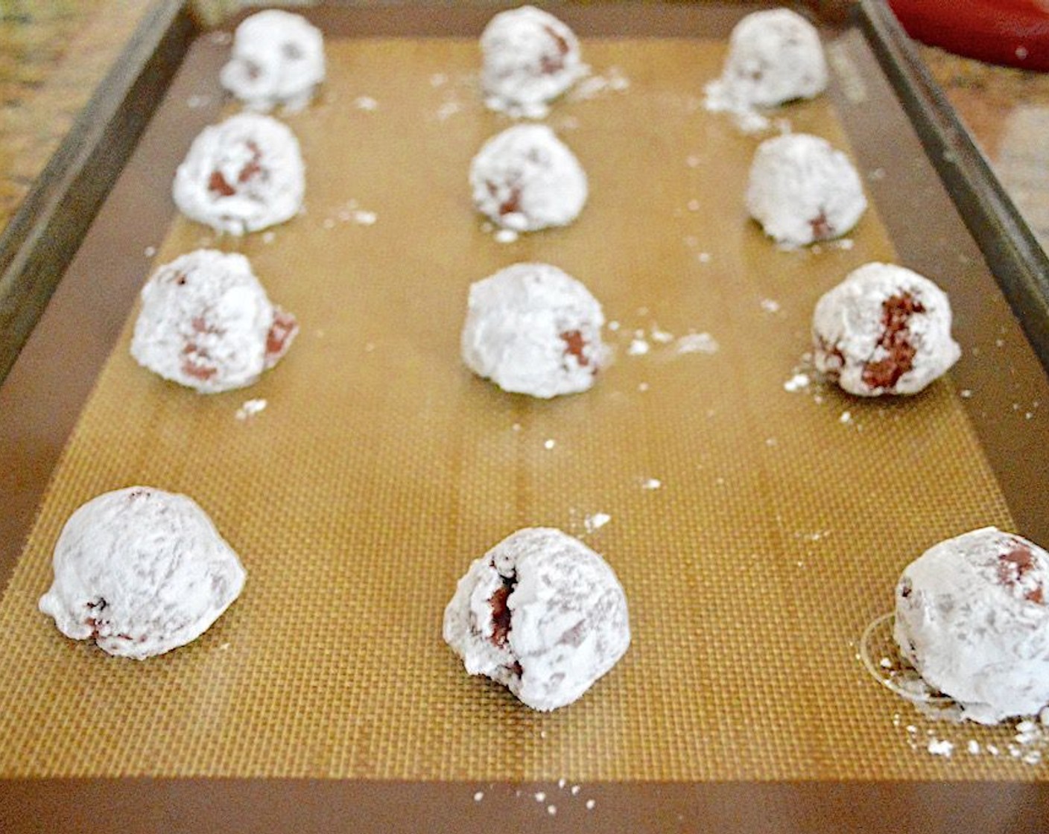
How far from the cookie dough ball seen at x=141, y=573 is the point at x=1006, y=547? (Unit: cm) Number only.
17.7
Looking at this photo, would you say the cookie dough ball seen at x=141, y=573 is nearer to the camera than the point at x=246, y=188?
Yes.
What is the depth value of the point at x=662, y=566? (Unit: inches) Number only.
13.3
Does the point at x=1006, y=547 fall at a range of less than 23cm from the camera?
No.
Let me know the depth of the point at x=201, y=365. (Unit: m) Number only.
0.371
